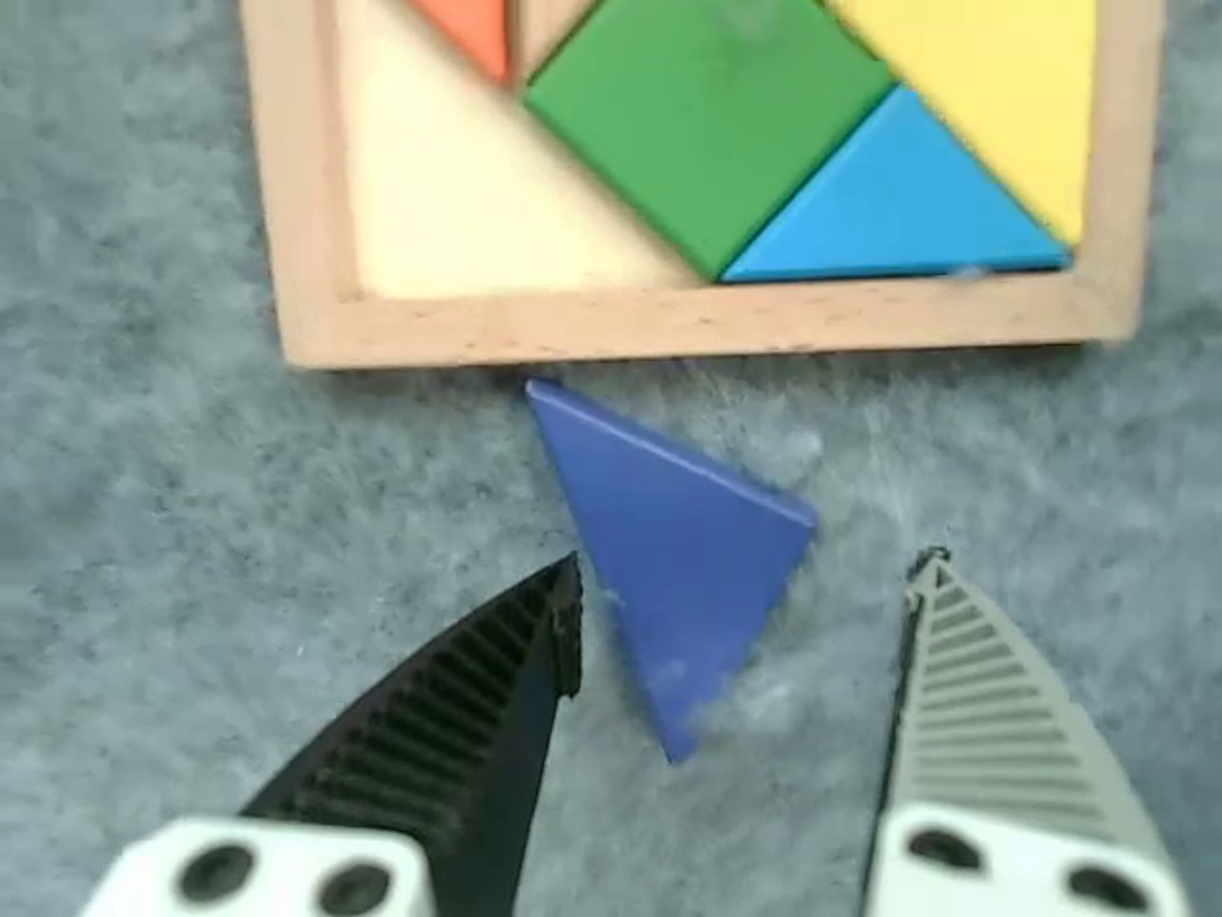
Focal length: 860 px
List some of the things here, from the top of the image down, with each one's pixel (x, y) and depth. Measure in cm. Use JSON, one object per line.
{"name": "yellow puzzle block", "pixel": [1012, 79], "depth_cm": 11.4}
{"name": "green square block", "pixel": [707, 117], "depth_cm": 11.4}
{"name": "wooden puzzle tray", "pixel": [445, 182], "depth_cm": 12.3}
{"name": "dark blue triangle block", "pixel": [902, 195], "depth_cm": 11.6}
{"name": "dark blue triangle block", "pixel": [692, 554], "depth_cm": 13.0}

